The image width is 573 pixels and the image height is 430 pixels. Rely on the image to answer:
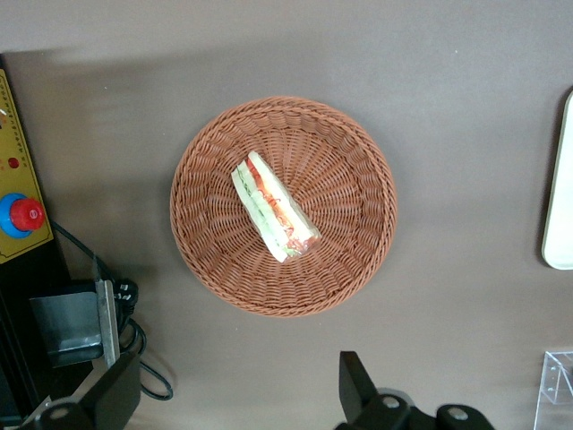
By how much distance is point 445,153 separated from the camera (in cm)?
47.6

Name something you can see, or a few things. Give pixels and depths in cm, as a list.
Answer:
- basket (358, 260): 47.7 cm

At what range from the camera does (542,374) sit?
55.7cm

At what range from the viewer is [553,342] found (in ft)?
1.78

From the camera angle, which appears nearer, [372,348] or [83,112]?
[83,112]

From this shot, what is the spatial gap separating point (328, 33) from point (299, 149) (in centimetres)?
15.0

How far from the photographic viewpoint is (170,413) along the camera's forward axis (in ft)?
1.93

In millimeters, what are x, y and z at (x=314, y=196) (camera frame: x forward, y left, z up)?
(481, -35, 32)

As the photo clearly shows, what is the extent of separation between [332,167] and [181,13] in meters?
0.27

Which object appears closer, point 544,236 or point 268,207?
point 268,207

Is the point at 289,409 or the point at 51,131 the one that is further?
the point at 289,409

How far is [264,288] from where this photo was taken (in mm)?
495

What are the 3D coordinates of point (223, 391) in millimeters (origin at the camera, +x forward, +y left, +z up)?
(575, 109, -286)

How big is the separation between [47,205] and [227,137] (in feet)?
0.95

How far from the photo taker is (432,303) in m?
0.53

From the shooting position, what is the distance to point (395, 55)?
1.469ft

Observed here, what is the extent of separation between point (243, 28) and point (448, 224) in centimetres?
38.7

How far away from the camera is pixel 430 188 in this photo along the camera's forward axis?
488 mm
